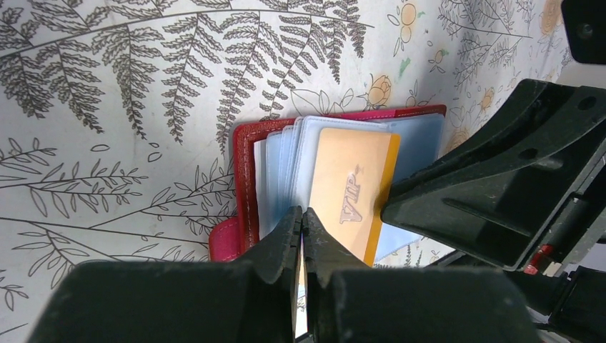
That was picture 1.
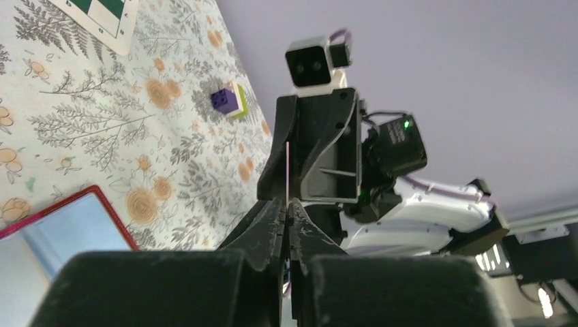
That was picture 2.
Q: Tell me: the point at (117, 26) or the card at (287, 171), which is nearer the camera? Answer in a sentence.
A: That's the card at (287, 171).
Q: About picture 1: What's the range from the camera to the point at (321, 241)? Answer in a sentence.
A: That's 3.8 inches.
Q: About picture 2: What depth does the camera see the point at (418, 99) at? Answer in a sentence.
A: I'd estimate 27.6 inches.
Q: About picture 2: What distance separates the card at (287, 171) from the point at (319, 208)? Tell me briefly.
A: Roughly 11.7 inches in a straight line.
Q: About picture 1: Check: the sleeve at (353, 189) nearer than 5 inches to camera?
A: no
